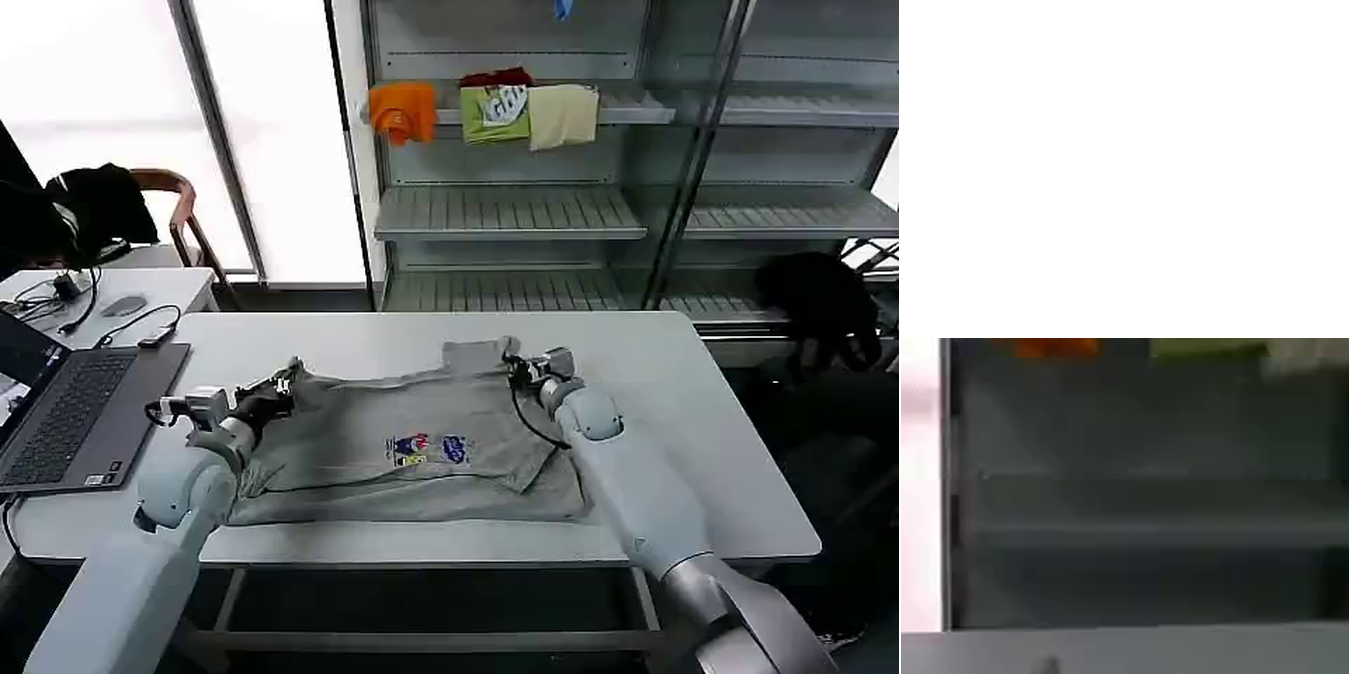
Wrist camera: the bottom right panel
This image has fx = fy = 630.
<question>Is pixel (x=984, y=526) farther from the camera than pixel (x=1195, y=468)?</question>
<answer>No</answer>
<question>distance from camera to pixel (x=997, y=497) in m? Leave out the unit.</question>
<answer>1.22</answer>
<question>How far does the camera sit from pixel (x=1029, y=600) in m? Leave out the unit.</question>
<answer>1.45</answer>
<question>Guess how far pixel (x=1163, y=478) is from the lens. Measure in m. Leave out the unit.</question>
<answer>1.48</answer>
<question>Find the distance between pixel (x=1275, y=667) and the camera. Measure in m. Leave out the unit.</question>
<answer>0.51</answer>
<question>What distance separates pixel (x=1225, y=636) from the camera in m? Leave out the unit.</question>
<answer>0.56</answer>
